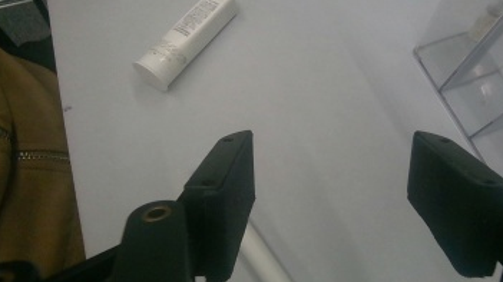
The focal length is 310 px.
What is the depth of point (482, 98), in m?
0.195
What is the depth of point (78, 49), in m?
0.235
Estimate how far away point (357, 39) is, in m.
0.251
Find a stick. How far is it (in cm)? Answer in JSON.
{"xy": [271, 266], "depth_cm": 17.8}
